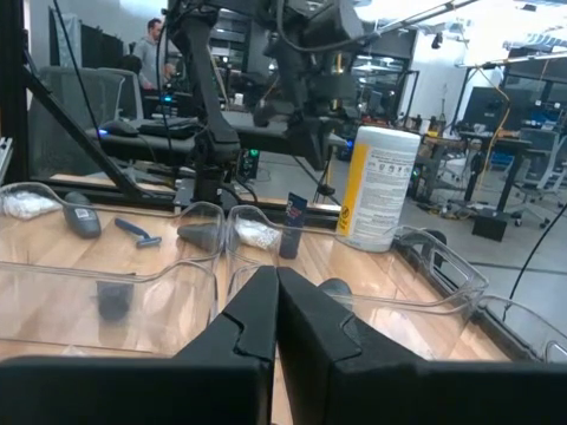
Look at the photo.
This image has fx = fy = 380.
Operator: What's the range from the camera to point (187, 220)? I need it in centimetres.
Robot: 71.0cm.
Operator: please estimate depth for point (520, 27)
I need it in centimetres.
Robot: 501.4cm.
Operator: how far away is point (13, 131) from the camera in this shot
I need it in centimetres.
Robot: 65.0cm.
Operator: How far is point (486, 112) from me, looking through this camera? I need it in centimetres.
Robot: 523.4cm.
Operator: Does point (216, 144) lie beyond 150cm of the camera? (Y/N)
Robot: N.
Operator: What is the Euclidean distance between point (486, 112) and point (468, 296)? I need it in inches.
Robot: 219.9in.
